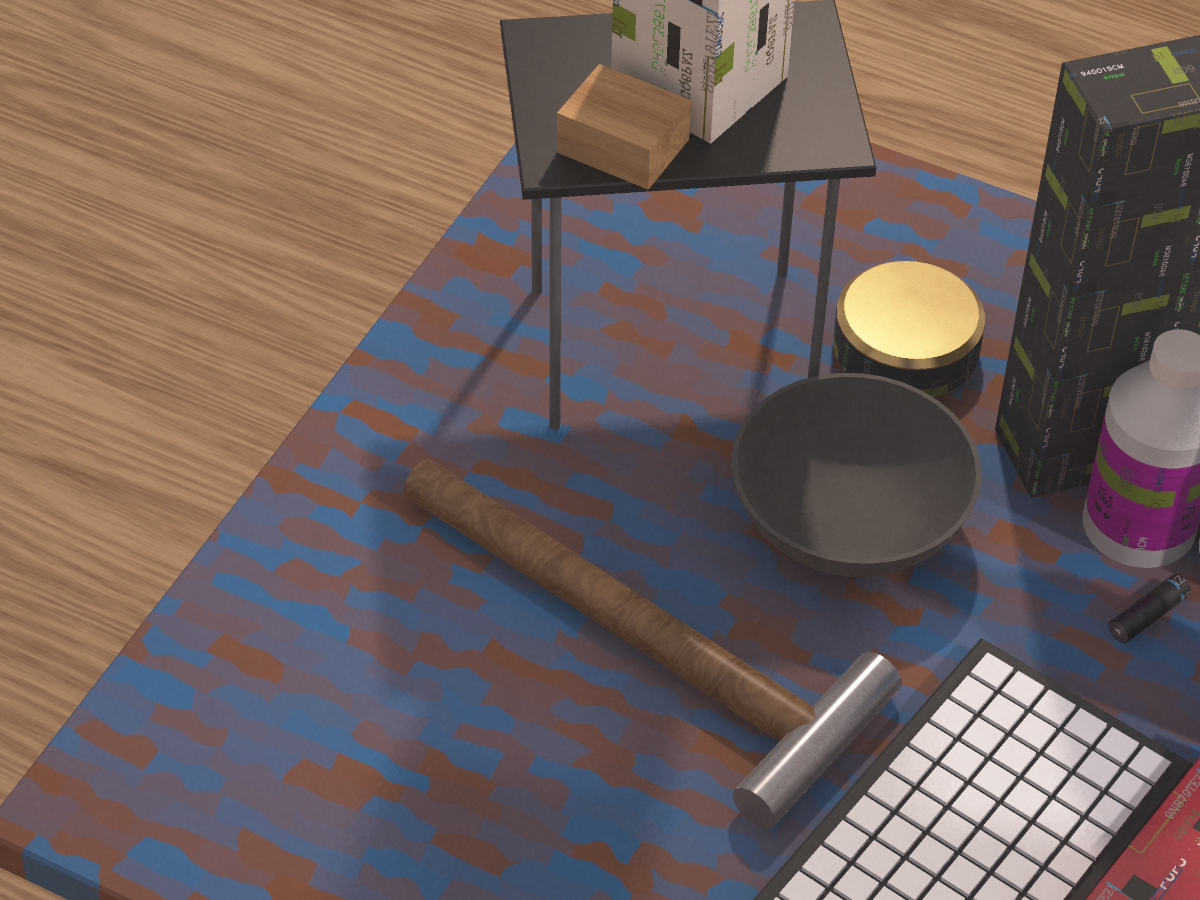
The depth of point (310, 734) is 4.8 feet.
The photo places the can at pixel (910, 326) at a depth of 5.3 feet.
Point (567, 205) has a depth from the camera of 5.7 feet.
